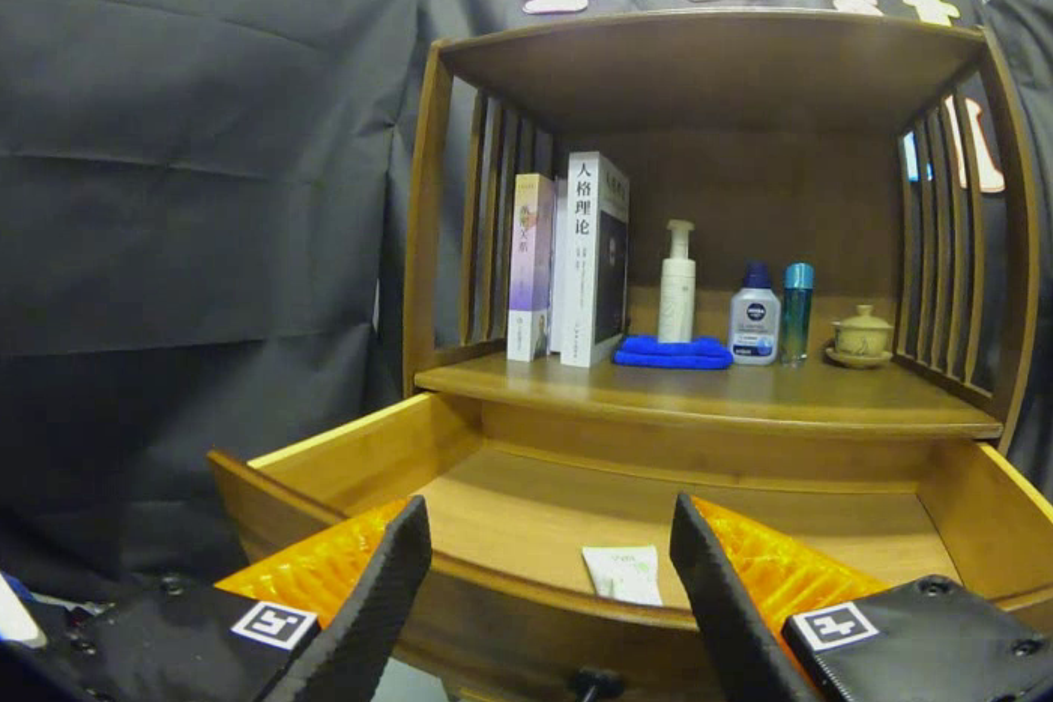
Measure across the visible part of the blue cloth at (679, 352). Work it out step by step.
True span ≈ 12.8 cm
Opposite edges: (616, 351), (729, 353)
Apparent span = √((729 − 616)² + (353 − 351)²) = 113 px
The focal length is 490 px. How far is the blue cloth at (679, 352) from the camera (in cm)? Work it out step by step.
Distance = focal length × true span ÷ apparent span = 490 × 12.8 ÷ 113 = 55.5 cm
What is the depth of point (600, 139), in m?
0.736
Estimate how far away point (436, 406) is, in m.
0.444
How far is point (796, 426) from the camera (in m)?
0.332
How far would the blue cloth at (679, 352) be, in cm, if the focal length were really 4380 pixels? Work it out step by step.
Distance = focal length × true span ÷ apparent span = 4380 × 12.8 ÷ 113 = 496.1 cm
